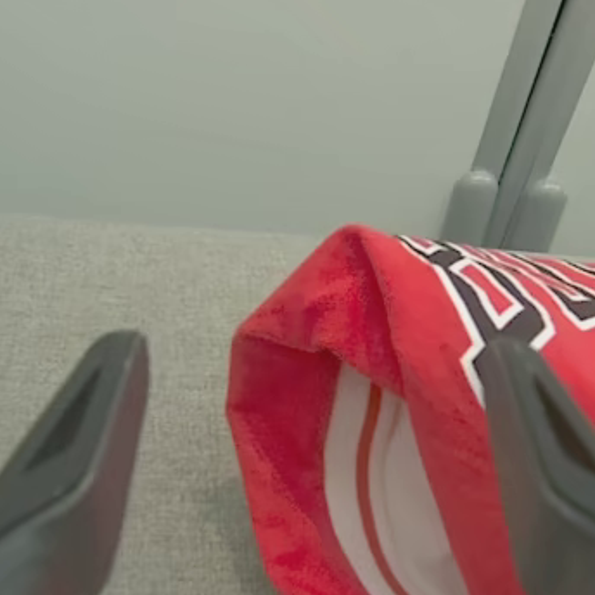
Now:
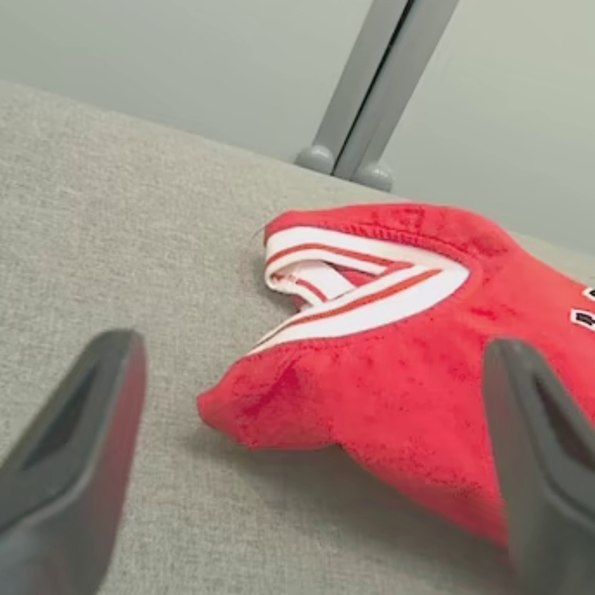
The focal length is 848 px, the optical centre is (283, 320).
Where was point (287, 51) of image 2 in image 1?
[431, 75]
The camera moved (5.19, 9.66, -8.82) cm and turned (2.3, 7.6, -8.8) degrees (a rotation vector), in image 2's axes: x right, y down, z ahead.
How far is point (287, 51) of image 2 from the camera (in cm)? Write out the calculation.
Match in image 1: (431, 75)
Lens distortion: small
Corrected for the turn = (431, 75) rotated by (-2.3, -7.6, 8.8) degrees = (349, 131)
Parallax in y = 131 - 51 = 80 px
Pixels from centre = 131 - 320 = -189 px
Depth = (focal length × move down - pixels from centre × move ahead) / parallax = (848 × 9.66 - (-189) × (-8.82)) / 80 = (8191.68 - 1666.98) / 80 = 6524.7 / 80 = 81.6 cm
